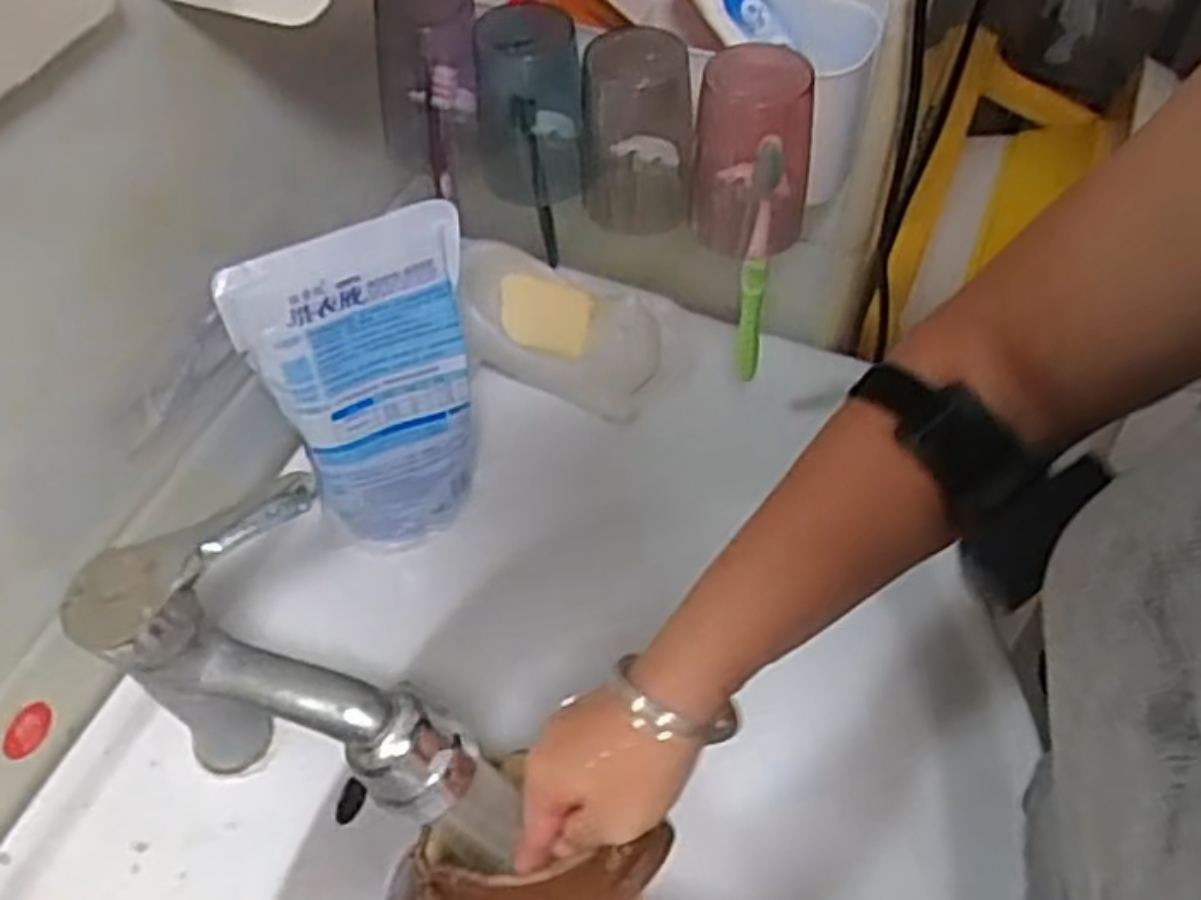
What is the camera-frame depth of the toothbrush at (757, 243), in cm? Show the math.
Opposite edges: (773, 136), (740, 378)
Physical size parallel to the image plane ~ 14.1 cm
Apparent size = sqrt((773 - 740)**2 + (378 - 136)**2) = 244 px
Focal length ~ 1040 px
Depth = focal length * physical size / apparent size = 1040 * 14.1 / 244 = 60.1 cm
